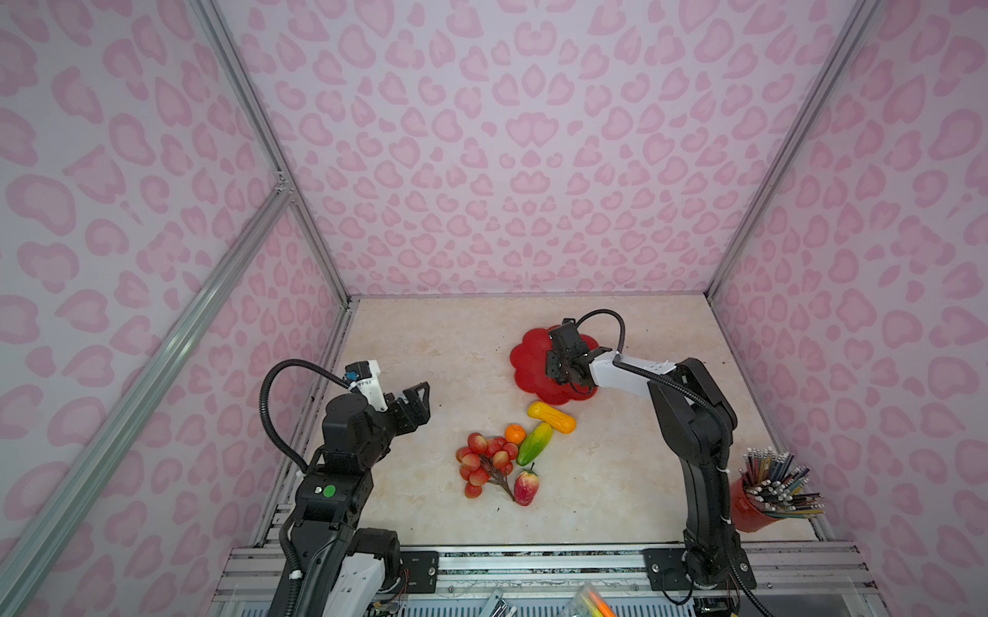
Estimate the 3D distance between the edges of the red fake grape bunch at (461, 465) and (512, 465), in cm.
11.5
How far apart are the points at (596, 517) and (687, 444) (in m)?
0.360
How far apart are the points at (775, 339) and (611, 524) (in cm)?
64.4
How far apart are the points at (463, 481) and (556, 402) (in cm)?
28.3
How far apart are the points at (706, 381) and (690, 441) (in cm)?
9.7
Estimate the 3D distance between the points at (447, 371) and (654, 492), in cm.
58.6
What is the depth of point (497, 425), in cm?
95.4
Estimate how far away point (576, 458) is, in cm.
90.0
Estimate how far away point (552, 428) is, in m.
0.916
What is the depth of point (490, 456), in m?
0.847
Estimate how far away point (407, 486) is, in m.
0.860
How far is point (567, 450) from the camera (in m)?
0.905
